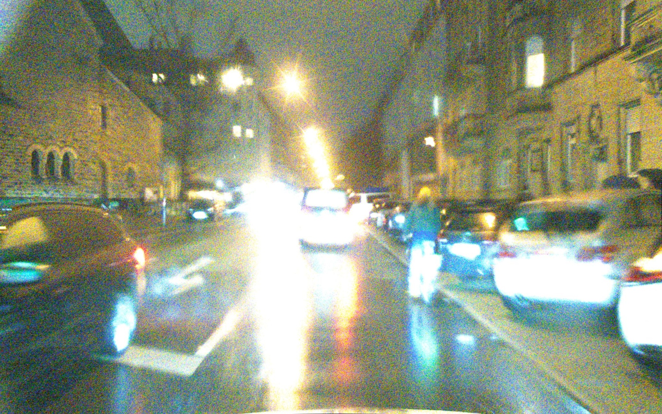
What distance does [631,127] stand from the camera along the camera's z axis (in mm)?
16610

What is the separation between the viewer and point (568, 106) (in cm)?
2052

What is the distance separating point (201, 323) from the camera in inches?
276

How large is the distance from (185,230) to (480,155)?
18258mm

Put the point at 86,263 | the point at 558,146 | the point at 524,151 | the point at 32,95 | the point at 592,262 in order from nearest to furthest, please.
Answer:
the point at 86,263, the point at 592,262, the point at 558,146, the point at 524,151, the point at 32,95

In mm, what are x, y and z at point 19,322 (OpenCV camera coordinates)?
(-2075, 742, 3645)

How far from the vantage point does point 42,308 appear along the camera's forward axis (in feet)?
12.2

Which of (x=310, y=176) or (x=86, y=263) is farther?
(x=310, y=176)

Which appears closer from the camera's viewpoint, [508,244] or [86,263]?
[86,263]

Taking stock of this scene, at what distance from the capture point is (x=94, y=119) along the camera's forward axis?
35019 millimetres

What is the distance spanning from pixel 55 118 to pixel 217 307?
97.2 ft

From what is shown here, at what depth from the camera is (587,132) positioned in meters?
19.0

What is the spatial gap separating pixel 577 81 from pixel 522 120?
354cm

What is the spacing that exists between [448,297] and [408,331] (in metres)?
0.92

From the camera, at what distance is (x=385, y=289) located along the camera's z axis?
10063mm

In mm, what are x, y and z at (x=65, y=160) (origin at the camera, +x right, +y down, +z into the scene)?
(-16351, -2492, 33636)

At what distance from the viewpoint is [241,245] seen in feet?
59.4

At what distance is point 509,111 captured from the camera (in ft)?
78.2

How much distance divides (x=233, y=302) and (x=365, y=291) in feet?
8.80

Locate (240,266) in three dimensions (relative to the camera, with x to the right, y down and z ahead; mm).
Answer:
(-2226, 1390, 12930)

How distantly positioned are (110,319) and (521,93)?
20827 mm

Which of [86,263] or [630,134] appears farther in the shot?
[630,134]

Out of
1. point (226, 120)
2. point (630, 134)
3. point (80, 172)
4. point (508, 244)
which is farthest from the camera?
point (226, 120)
